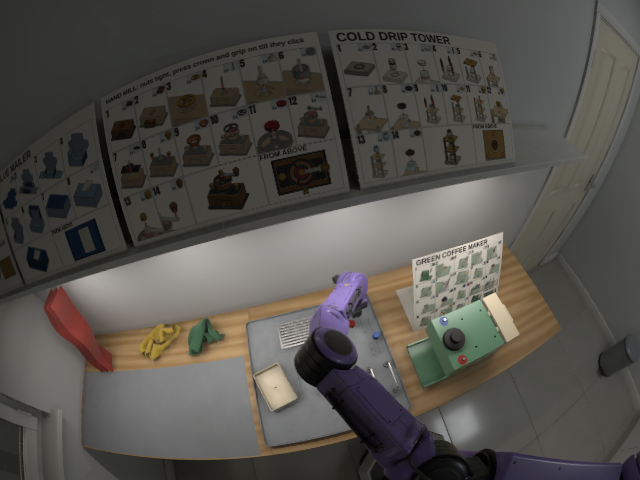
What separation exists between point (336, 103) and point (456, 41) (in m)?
0.31

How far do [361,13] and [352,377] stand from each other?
0.68 metres

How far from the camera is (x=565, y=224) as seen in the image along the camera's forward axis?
1.44m

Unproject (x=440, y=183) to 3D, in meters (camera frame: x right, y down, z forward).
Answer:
(0.238, -0.112, 0.475)

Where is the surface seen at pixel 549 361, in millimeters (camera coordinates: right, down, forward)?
(1744, 923, 1304)

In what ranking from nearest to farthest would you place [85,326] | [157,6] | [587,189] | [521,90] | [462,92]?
1. [157,6]
2. [462,92]
3. [521,90]
4. [85,326]
5. [587,189]

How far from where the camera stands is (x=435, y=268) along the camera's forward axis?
0.83 meters

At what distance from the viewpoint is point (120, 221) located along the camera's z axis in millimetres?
479

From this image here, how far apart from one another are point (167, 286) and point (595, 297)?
3.10 metres

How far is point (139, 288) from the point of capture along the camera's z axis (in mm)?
799

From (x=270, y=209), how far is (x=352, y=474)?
1583mm

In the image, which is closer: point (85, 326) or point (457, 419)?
point (85, 326)

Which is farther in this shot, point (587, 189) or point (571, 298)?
point (571, 298)

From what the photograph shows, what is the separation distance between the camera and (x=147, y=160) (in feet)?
1.24

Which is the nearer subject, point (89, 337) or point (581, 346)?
point (89, 337)

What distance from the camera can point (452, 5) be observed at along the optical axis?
1.239 ft

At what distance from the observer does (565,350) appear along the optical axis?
1314 mm

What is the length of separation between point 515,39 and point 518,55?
5.5cm

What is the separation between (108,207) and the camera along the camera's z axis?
38.4 centimetres

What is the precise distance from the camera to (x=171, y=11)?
0.971 feet

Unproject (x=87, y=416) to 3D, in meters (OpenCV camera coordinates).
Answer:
(-1.061, 0.805, 0.662)

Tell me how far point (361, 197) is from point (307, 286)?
0.65 m

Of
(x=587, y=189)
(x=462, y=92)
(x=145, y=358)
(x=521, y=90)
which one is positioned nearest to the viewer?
(x=462, y=92)
